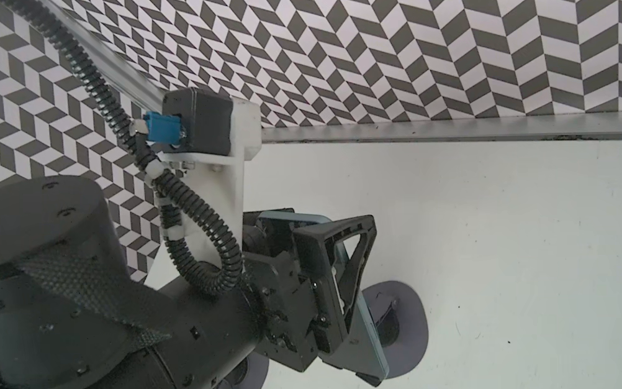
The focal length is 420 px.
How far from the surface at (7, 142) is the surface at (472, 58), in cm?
about 57.5 cm
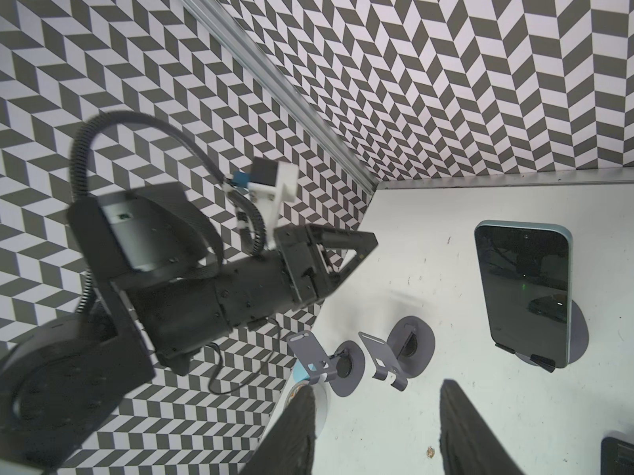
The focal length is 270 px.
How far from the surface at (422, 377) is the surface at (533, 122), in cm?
about 35.7 cm
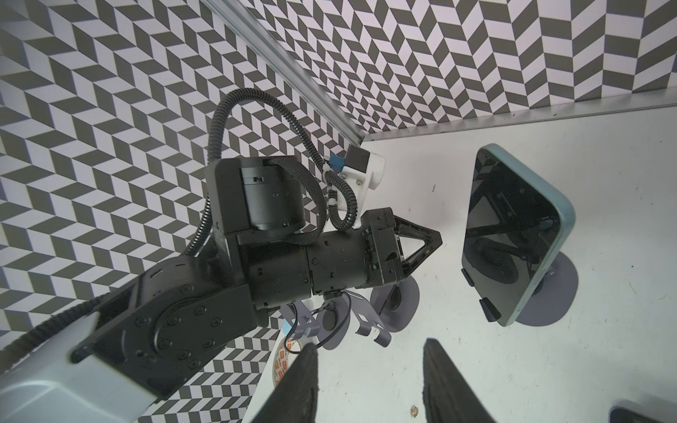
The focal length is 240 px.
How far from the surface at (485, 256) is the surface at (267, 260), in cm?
about 18.2 cm
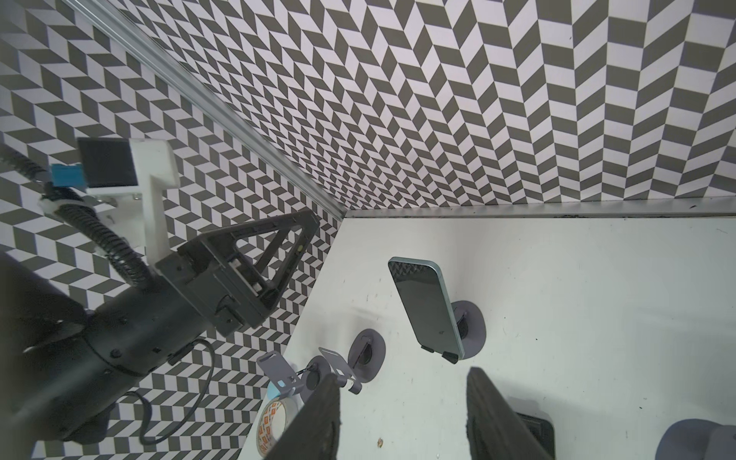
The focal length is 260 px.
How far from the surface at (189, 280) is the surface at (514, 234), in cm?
about 41.1 cm
